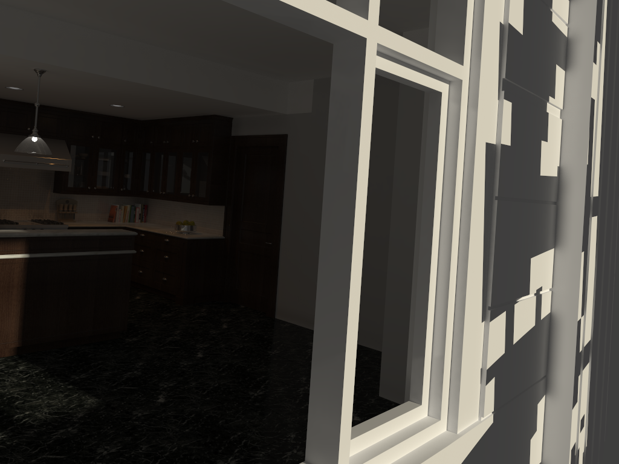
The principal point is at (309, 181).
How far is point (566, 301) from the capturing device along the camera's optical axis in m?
3.25

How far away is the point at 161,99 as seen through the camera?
6.30 metres

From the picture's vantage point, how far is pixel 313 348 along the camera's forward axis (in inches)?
77.1

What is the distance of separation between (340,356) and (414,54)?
119cm

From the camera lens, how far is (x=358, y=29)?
1.84 meters

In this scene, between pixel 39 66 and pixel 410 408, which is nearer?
pixel 410 408

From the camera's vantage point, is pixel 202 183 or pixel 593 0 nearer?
pixel 593 0

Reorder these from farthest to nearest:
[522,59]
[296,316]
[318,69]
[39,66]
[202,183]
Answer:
[202,183] → [296,316] → [318,69] → [39,66] → [522,59]

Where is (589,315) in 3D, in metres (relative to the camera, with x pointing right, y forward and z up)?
(1.80, 3.43, -0.86)

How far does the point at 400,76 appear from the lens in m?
2.16

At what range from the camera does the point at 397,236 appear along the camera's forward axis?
433 centimetres

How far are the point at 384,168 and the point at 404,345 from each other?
2.07 metres

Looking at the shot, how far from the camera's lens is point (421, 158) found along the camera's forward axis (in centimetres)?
262

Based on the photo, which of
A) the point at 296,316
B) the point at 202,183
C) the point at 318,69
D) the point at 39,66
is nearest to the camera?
the point at 39,66

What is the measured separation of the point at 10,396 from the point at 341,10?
3.76 meters

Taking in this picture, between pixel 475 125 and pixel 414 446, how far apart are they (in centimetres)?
142

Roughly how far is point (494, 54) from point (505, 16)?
23cm

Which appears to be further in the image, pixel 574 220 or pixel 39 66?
pixel 39 66

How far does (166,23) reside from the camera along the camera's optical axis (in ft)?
15.2

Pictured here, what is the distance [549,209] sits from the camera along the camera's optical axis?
3.21 meters

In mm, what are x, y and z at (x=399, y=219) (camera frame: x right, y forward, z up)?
(728, 4330, -309)

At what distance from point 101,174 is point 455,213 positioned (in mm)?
7023

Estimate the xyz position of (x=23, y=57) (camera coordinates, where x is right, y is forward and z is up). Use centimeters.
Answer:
(-244, 455, 106)
